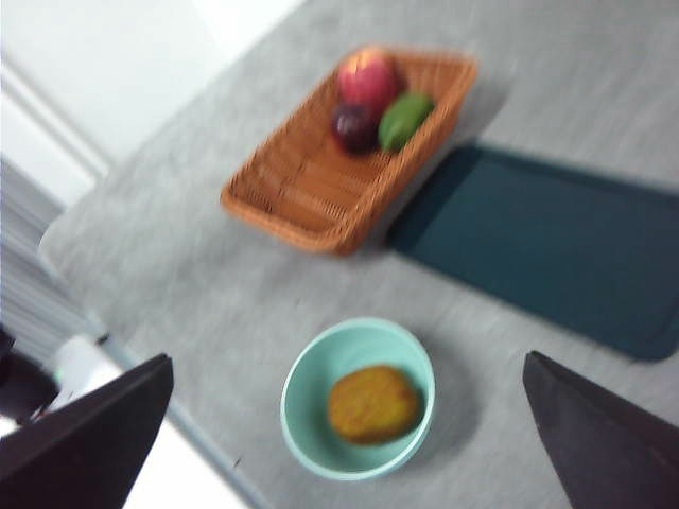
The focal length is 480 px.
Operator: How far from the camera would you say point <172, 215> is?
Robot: Close to 66.1 cm.
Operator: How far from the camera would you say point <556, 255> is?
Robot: Close to 42.2 cm.
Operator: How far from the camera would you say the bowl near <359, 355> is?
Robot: Close to 41.2 cm.
